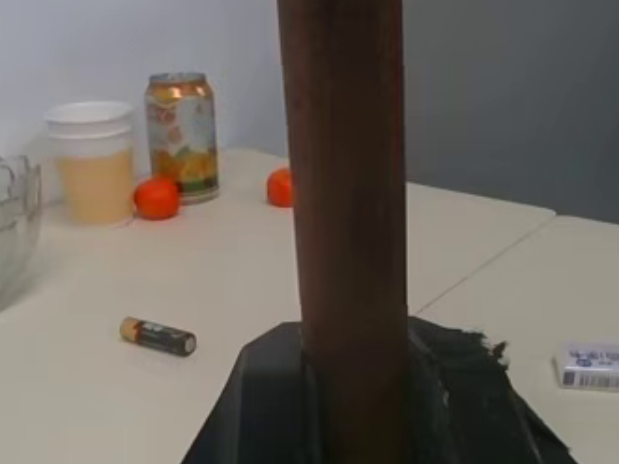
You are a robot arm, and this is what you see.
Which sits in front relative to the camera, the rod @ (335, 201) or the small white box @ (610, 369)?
the rod
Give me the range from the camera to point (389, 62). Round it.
about 7 centimetres
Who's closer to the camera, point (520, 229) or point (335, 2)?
point (335, 2)
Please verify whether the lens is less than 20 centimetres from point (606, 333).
no
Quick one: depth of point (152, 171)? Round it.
about 70 centimetres
